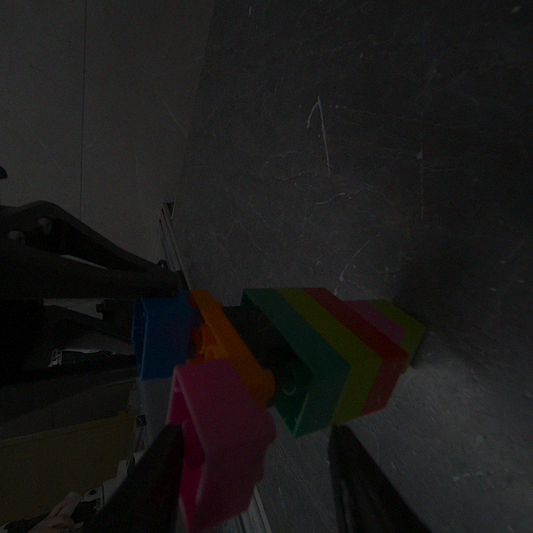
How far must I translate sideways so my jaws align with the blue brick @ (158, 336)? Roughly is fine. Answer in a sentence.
Seen from the wrist camera, the blue brick @ (158, 336) is offset from the fingertips by 45 millimeters left.
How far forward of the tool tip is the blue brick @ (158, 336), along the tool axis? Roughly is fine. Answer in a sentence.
Measured along the approach axis, the fingertips are short of the blue brick @ (158, 336) by 39 millimeters.
